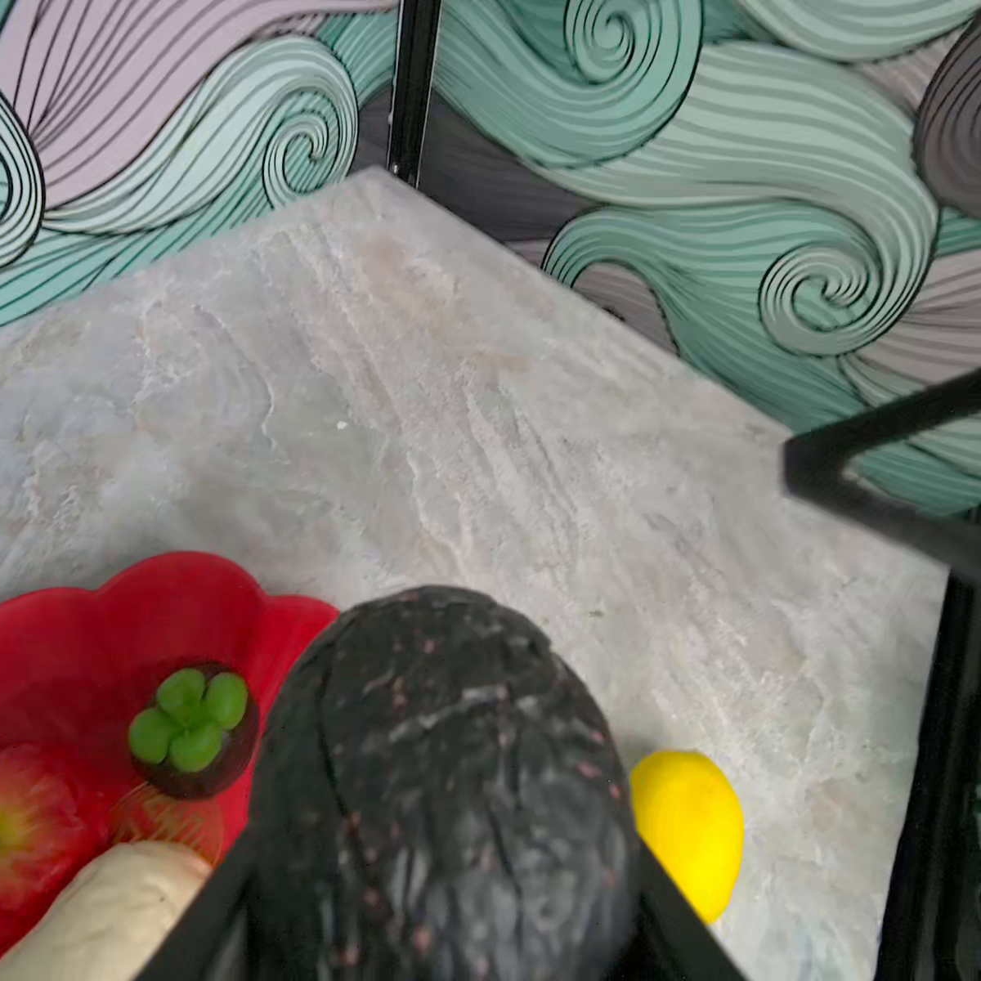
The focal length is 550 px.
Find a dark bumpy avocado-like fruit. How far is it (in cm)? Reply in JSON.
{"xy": [441, 819], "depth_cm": 6.1}
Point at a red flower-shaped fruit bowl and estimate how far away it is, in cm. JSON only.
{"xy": [55, 665], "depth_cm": 28.8}
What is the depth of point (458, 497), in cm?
42.5
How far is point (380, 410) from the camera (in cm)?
46.2
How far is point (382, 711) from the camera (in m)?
0.07
